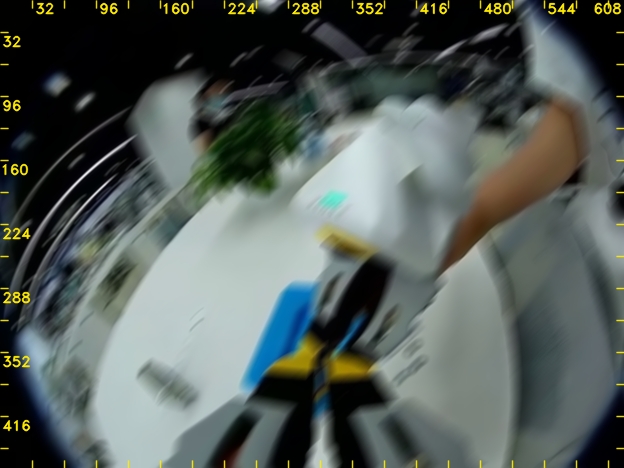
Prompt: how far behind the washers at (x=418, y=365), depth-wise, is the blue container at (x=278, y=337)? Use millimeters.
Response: The gap is 63 millimetres.

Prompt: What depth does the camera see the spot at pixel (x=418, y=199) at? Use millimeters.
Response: Approximately 71 millimetres.

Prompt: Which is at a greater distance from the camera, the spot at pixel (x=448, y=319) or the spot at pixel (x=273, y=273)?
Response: The spot at pixel (x=273, y=273) is the farther one.

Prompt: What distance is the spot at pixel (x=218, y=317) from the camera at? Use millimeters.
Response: Looks like 379 millimetres.

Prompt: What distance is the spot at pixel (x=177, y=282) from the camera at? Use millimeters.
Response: I'd estimate 522 millimetres.

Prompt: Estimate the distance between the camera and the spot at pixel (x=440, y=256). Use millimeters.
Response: I'd say 83 millimetres.

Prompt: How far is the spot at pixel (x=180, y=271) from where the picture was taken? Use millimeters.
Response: It's roughly 562 millimetres from the lens.

